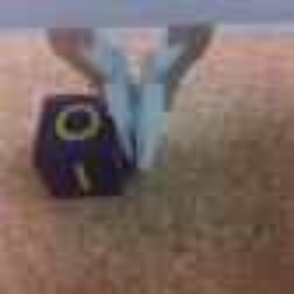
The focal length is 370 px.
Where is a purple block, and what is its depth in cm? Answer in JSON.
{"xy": [78, 152], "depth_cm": 15.1}
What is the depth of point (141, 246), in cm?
16.2
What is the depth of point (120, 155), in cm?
18.5
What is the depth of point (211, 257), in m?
0.158
